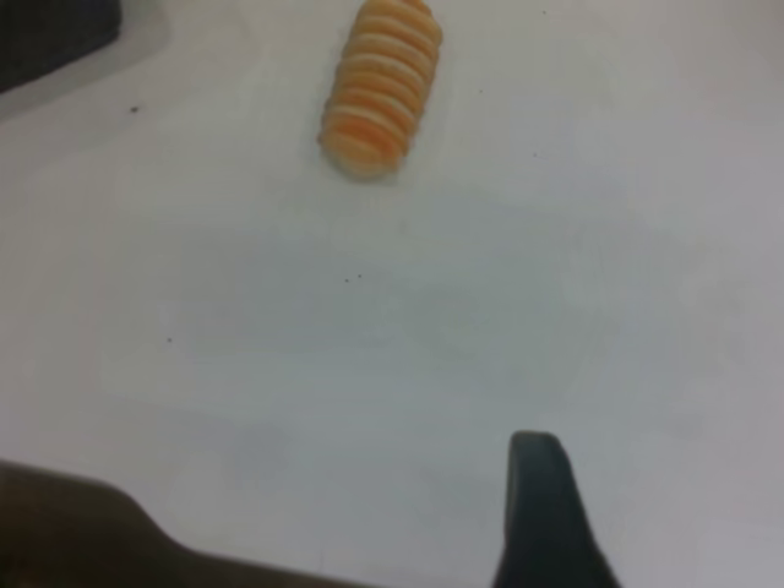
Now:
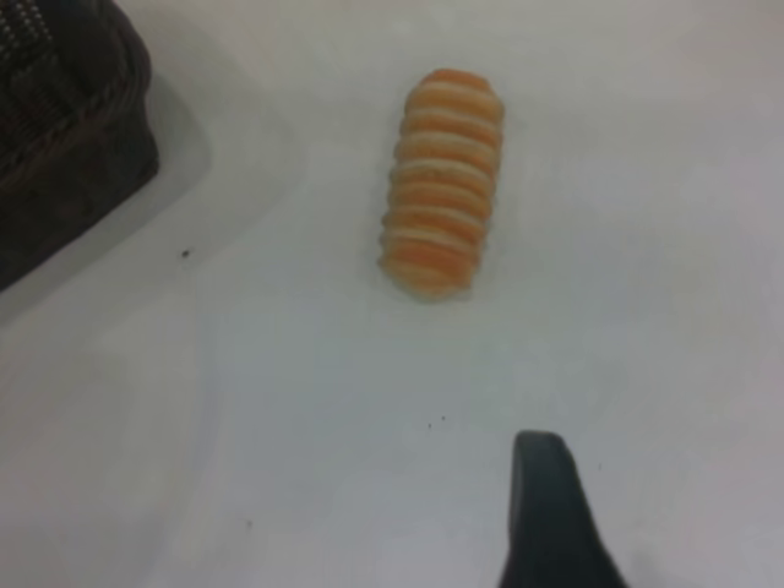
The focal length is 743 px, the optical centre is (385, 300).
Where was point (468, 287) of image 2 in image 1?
[394, 174]
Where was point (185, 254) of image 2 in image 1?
[134, 109]
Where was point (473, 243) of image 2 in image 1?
[405, 132]
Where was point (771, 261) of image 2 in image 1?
[643, 190]
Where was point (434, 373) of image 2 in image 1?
[355, 240]
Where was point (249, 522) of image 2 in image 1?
[169, 341]
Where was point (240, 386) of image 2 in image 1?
[175, 228]
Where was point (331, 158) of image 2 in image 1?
[283, 53]
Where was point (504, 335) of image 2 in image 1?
[419, 217]
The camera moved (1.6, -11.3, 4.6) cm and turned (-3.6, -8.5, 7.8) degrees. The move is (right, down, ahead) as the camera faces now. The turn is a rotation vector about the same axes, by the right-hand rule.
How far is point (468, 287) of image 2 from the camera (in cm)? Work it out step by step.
Match in image 1: (394, 174)
Lens distortion: small
With the camera's turn undone = (394, 174) rotated by (3.6, 8.5, -7.8) degrees = (485, 116)
Disparity in y = 116 - 287 = -171 px
Pixels from centre = 116 - 300 = -184 px
Depth = (focal length * move down - pixels from centre * move ahead) / disparity = (743 * (-11.3) - (-184) * 4.6) / (-171) = (-8395.9 - (-846.4)) / (-171) = -7549.5 / (-171) = 44.1 cm
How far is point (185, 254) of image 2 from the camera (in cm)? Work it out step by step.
Match in image 1: (134, 109)
Lens distortion: small
With the camera's turn undone = (134, 109) rotated by (3.6, 8.5, -7.8) degrees = (223, 95)
Disparity in y = 95 - 254 = -159 px
Pixels from centre = 95 - 300 = -205 px
Depth = (focal length * move down - pixels from centre * move ahead) / disparity = (743 * (-11.3) - (-205) * 4.6) / (-159) = (-8395.9 - (-943)) / (-159) = -7452.9 / (-159) = 46.9 cm
